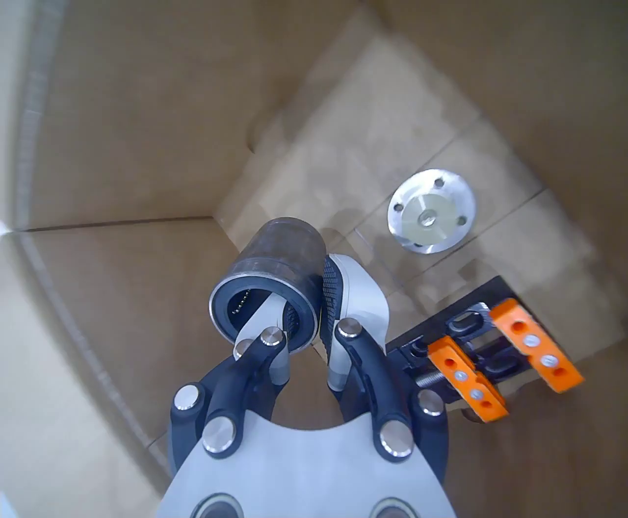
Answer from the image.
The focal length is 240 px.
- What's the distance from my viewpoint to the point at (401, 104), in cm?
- Close to 16.0cm.
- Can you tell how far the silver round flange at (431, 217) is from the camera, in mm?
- I'd say 168mm.
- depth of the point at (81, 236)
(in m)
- About 0.154m.
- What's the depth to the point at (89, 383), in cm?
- About 12.1cm from the camera.
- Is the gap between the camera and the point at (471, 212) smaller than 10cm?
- No.
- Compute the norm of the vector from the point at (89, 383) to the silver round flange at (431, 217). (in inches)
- Somewhere around 9.1in.
